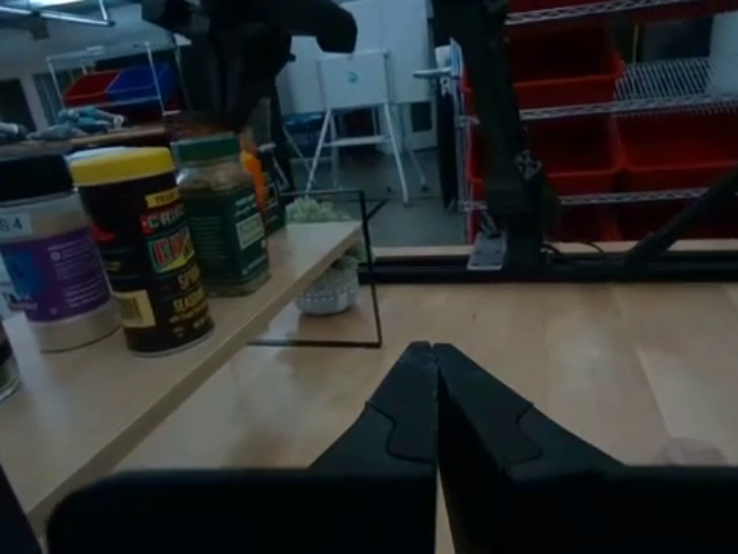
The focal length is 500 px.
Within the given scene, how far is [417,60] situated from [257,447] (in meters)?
3.961

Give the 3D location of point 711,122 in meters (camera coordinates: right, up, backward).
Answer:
(1.266, 0.572, -1.769)

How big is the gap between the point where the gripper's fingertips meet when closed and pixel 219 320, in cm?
23.5

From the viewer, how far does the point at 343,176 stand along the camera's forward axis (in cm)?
446.2

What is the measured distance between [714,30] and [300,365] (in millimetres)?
2548

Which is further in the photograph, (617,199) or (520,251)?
(617,199)

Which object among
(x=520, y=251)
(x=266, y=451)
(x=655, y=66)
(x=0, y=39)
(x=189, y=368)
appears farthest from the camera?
(x=0, y=39)

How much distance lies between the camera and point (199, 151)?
32.1cm

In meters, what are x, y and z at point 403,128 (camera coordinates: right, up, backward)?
(0.300, 1.269, -4.264)

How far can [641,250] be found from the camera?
0.659m

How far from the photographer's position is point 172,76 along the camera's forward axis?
382.8 cm

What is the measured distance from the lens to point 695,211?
2.043 ft

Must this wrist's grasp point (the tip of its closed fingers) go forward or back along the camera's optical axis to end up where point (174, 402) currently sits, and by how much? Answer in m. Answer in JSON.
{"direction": "forward", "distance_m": 0.138}

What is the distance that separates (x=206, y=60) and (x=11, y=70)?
505.3 cm

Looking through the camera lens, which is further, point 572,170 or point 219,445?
point 572,170

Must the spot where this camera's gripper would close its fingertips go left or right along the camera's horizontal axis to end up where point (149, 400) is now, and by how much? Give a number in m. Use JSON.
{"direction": "left", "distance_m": 0.118}

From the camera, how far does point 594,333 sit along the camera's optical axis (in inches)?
21.30

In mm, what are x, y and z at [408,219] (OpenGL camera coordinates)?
(283, 410, -3558)

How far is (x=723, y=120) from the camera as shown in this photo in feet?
5.747

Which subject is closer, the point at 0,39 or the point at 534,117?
the point at 534,117

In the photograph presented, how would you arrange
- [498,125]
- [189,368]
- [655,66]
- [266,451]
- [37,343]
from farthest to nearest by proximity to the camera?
1. [655,66]
2. [498,125]
3. [266,451]
4. [37,343]
5. [189,368]

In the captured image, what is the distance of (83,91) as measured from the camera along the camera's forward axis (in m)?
3.934

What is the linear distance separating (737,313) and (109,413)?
2.033ft

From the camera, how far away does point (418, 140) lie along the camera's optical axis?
167.76 inches

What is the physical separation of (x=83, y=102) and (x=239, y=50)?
4.318 meters

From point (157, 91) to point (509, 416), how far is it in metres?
4.303

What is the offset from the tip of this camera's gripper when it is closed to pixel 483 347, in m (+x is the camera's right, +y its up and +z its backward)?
(0.111, -0.057, -0.434)
